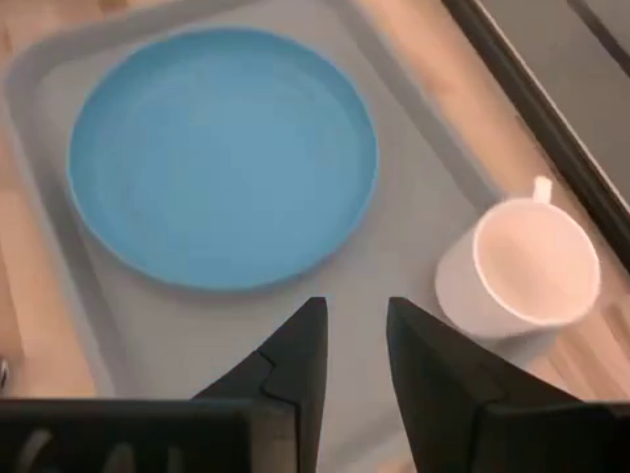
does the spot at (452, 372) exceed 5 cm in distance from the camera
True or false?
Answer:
True.
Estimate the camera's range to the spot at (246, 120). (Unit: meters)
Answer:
0.393 m, roughly.
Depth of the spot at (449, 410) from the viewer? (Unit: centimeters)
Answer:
Roughly 6.8 cm from the viewpoint.
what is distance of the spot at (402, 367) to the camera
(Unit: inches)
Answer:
Depth: 3.6 in.
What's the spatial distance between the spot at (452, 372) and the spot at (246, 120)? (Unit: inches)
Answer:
About 14.2 in, straight-line.
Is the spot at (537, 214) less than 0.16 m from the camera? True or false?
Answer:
False.
